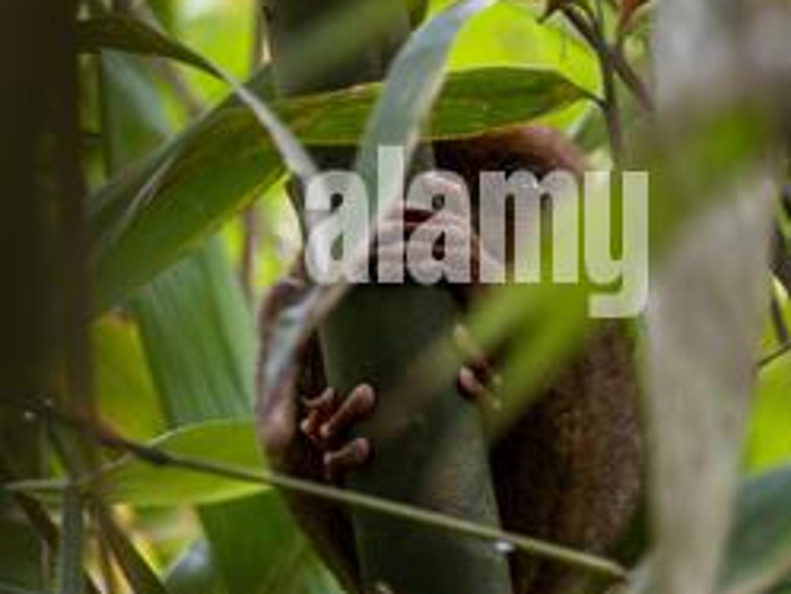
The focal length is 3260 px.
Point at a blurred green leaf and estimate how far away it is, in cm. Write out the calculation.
Position in the image: (252, 166)
Opposite edges: (93, 230), (563, 77)
Apparent size = sqrt((563 - 93)^2 + (230 - 77)^2) = 494 px
True size ≈ 13.2 cm
Depth = focal length * true size / apparent size = 3260 * 13.2 / 494 = 87.1 cm
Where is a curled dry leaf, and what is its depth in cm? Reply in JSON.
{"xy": [700, 268], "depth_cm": 54.8}
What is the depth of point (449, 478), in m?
0.81
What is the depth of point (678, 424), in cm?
55.1
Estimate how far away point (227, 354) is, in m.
1.10
